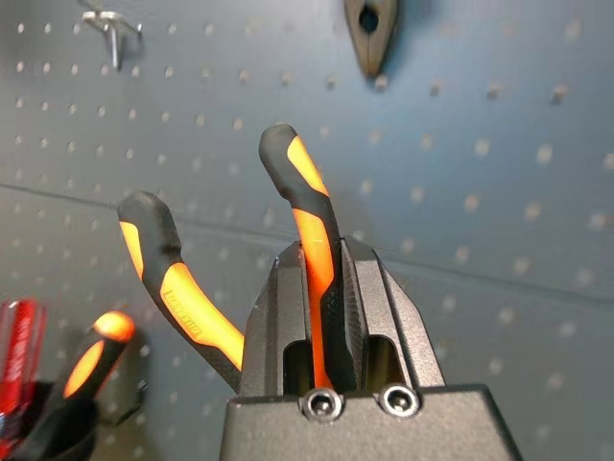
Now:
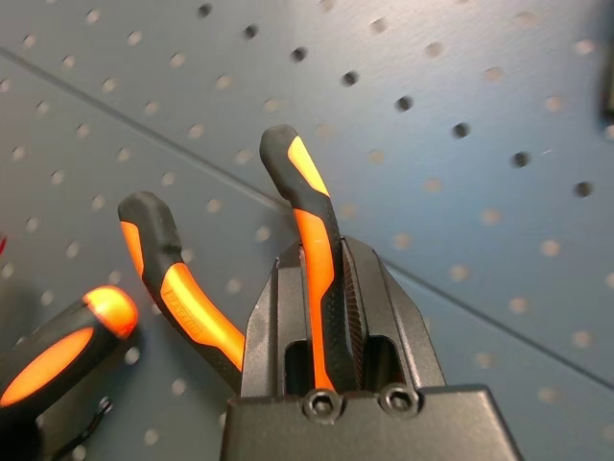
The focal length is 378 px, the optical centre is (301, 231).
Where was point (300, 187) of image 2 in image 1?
moved
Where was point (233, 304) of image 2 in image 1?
hidden
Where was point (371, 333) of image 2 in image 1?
on the gripper
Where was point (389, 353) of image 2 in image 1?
on the gripper
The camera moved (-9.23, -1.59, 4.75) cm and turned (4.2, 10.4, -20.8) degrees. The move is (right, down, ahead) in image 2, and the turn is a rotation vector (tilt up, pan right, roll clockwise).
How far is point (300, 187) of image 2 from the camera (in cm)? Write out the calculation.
Match in image 1: it moved, so can't triangulate
Depth ≈ 11.8 cm
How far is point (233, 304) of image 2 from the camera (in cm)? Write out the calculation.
Match in image 1: hidden, so can't triangulate
Depth ≈ 16.3 cm
